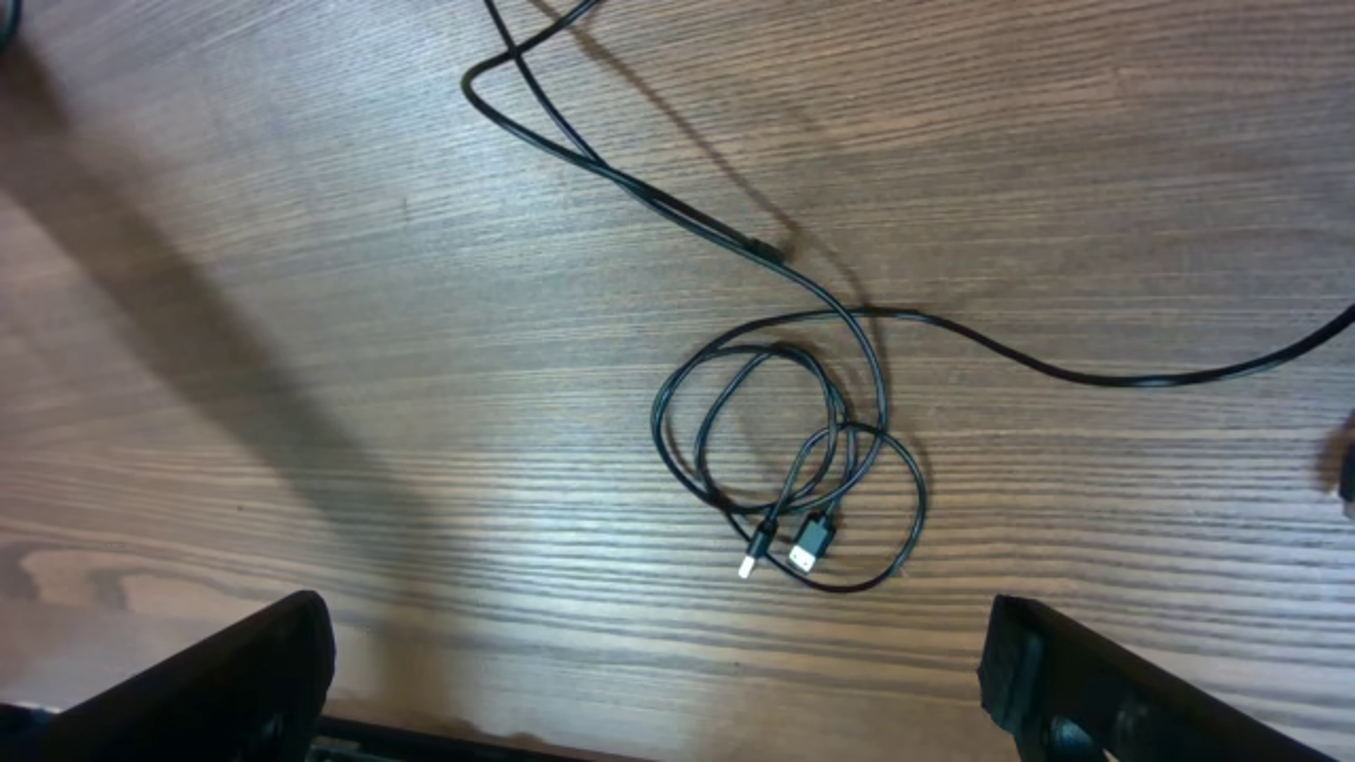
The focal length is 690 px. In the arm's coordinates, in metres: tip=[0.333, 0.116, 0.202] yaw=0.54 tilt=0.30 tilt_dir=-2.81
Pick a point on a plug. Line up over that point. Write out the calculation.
Plug: at (816, 530)
Where the gripper would land: (820, 297)
Offset right in the picture ~ 0.007 m
Offset up in the picture ~ -0.114 m
Picture right, in the arm's axes = (cos(yaw), sin(yaw)) = (cos(0.54), sin(0.54)) = (0.858, 0.514)
Picture up, in the arm's axes = (-sin(yaw), cos(yaw)) = (-0.514, 0.858)
Move = offset right * picture right + offset up * picture up = 0.007 * (0.858, 0.514) + (-0.114) * (-0.514, 0.858) = (0.065, -0.094) m
Goal = tip + move = (0.333, 0.116) + (0.065, -0.094) = (0.398, 0.022) m
Length of the move = sqrt(0.065**2 + (-0.094)**2) = 0.114 m
Already lined up (within 0.02 m)? 0.114 >= 0.02, so no
